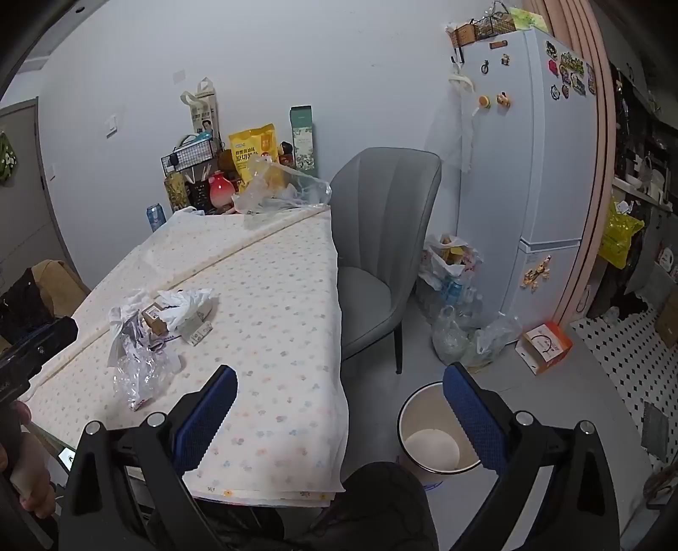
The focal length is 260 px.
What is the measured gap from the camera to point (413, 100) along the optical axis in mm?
922

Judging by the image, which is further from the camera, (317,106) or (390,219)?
(317,106)

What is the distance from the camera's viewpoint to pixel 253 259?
1.667ft

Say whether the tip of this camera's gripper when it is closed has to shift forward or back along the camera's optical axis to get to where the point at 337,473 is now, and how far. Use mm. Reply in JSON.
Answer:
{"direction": "forward", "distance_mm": 76}

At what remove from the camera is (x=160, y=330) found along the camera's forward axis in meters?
0.312

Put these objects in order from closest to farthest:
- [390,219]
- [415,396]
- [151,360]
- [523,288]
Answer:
1. [151,360]
2. [415,396]
3. [390,219]
4. [523,288]

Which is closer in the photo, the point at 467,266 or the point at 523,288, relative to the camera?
the point at 523,288

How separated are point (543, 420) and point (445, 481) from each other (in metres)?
0.515

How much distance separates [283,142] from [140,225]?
93.7cm

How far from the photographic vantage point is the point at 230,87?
2.666 ft

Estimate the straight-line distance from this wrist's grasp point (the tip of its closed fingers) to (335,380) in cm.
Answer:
16.7

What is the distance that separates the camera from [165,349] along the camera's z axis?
12.36 inches

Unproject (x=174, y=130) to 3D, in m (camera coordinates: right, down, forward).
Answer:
(-0.785, -0.761, 0.879)

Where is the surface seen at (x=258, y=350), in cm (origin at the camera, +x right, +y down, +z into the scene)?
(-10.0, 7.4, 30.7)

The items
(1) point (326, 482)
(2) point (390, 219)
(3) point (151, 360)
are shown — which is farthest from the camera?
(2) point (390, 219)

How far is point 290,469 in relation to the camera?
185mm

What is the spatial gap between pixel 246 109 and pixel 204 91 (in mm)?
233

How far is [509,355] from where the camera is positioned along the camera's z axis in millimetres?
1061

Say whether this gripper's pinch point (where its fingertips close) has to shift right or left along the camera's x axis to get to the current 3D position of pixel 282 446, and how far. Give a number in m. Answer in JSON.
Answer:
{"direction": "left", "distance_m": 0.053}

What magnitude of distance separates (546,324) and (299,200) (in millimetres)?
1315

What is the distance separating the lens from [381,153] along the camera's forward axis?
2.727 ft

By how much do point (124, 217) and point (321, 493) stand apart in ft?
5.315

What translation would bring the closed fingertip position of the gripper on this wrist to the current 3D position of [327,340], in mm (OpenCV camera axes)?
(-15, 25, 189)

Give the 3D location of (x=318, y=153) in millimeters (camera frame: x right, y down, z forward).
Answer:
(-91, -614, 1048)

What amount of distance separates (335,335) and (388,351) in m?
0.925

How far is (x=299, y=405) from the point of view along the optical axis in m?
0.241
